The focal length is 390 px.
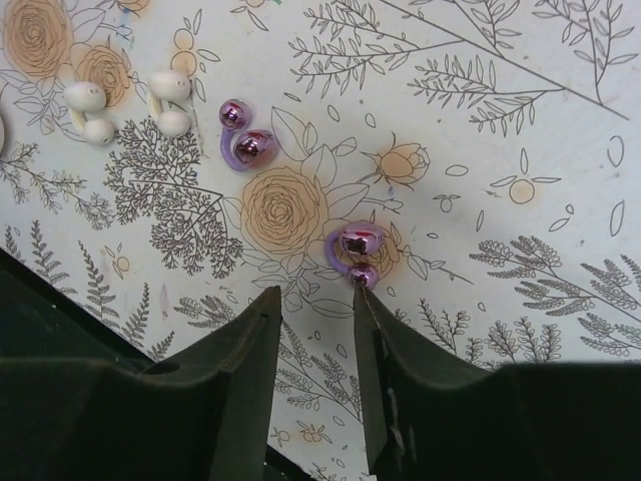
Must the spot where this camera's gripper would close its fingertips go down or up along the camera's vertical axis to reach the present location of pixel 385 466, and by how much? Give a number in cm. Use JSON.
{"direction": "down", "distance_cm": 3.0}

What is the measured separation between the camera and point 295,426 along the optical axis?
19.5cm

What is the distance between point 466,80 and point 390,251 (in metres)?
0.07

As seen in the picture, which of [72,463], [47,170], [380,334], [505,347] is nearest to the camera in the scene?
[72,463]

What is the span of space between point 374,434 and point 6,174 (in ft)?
0.74

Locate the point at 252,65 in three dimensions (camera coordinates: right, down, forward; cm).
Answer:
(-2.9, -7.6, 16.5)

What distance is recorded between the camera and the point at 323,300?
17.9cm

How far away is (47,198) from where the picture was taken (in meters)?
0.20

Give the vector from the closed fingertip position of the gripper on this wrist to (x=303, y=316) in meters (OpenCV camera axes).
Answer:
(-0.006, 0.014, 0.033)

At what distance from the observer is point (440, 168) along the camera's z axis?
0.16 m

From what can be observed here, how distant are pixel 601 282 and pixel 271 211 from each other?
136 mm

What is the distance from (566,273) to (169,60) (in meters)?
0.19

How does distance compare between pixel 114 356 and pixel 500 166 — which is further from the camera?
pixel 114 356

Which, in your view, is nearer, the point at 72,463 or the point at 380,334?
the point at 72,463

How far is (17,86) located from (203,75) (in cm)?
10.3

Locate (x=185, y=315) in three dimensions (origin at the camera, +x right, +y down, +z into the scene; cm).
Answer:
(-6.8, 3.5, 19.8)

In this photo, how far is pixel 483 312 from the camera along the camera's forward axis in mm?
163

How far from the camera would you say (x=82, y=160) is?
0.19 metres

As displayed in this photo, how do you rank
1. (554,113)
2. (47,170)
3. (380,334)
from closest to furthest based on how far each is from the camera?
(380,334) → (554,113) → (47,170)

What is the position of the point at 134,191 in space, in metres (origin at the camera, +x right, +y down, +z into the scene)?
(-0.091, -0.026, 0.191)

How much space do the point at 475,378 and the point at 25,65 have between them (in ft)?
0.78

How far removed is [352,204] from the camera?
16.7cm

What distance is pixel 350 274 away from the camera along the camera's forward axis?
0.17 m

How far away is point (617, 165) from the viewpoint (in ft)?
0.46

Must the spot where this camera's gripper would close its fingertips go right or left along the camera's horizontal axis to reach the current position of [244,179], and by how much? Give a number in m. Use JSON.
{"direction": "left", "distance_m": 0.033}

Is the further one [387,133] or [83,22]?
[83,22]

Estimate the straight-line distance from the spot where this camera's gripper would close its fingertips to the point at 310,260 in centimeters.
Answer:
3.0
